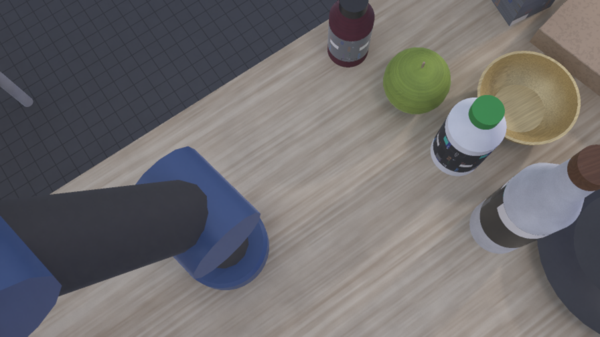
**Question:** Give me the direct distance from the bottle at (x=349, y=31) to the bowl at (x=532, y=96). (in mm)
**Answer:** 231

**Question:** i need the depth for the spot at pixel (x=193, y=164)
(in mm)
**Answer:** 435

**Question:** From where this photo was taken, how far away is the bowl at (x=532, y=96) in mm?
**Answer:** 665

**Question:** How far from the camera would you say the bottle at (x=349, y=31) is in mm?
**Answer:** 610

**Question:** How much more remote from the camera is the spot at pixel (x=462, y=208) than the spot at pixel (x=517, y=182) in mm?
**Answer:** 141

